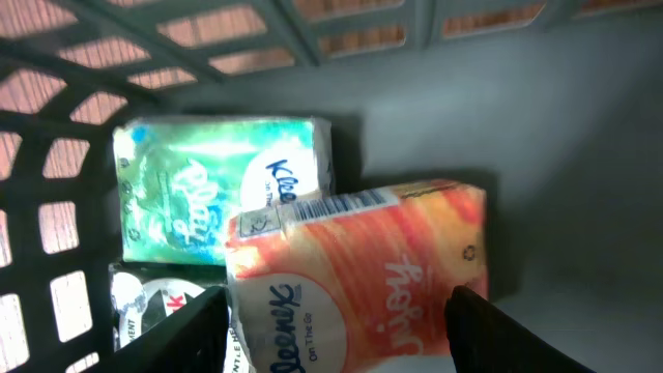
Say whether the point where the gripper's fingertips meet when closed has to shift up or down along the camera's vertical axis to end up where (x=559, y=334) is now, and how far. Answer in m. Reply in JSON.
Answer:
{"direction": "down", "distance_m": 0.020}

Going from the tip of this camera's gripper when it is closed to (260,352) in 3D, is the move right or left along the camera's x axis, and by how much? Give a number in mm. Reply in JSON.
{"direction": "left", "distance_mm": 18}

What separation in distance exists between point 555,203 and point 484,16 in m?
0.069

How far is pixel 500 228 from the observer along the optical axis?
12.3 cm

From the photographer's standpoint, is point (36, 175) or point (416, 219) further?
point (36, 175)

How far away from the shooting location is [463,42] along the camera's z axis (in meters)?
0.110

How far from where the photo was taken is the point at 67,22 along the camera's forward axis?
7.7cm

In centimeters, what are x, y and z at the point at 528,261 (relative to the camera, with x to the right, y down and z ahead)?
(7.2, 2.7, 12.2)

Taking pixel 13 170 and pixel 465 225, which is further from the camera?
pixel 13 170

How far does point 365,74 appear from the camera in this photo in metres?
0.121

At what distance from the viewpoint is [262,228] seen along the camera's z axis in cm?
8.7

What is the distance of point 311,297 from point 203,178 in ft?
0.183

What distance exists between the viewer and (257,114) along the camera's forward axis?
13.2 cm

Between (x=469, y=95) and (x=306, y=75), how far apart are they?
59mm

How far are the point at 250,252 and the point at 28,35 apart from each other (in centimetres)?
7.5

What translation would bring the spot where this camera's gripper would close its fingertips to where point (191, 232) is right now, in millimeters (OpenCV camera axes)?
(-48, -18, 21)

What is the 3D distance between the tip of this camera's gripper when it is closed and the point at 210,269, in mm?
52

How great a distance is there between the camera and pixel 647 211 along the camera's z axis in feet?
0.371

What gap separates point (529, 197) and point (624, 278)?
0.140 ft

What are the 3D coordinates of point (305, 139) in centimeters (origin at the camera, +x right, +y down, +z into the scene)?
(-0.9, -1.5, 10.6)

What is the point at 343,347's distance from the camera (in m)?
0.087

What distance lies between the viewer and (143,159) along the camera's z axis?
0.375ft

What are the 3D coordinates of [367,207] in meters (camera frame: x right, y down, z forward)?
(0.009, 0.005, 0.090)

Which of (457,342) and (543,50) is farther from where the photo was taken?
(543,50)

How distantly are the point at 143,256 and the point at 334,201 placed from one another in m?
0.078
